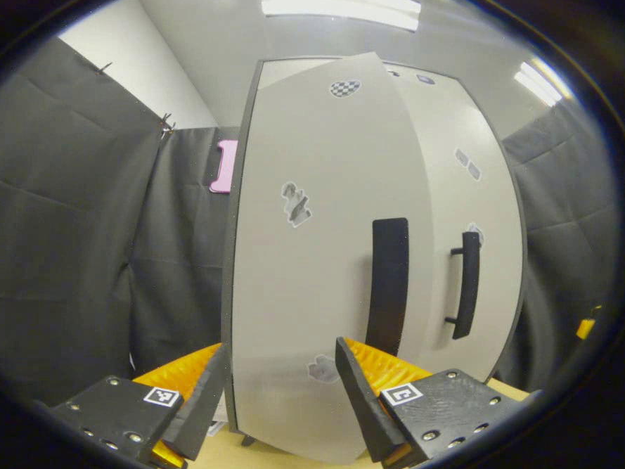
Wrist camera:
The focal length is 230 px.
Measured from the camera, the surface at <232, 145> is one hundred ten centimetres away.
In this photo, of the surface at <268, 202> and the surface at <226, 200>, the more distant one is the surface at <226, 200>.
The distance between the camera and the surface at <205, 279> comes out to ninety-one centimetres.
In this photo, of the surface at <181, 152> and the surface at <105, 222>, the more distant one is the surface at <181, 152>.
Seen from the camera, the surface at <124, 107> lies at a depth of sixty-eight centimetres.
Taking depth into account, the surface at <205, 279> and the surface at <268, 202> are seventy-eight centimetres apart.
